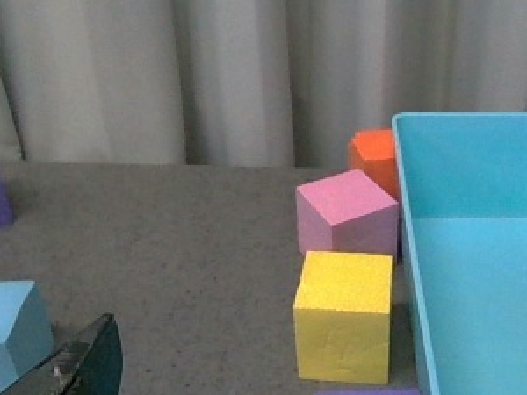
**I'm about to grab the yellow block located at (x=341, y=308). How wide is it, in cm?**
about 5.9 cm

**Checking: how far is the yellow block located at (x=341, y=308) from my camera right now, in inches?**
about 16.9 in

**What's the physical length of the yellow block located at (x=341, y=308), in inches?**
about 3.3 in

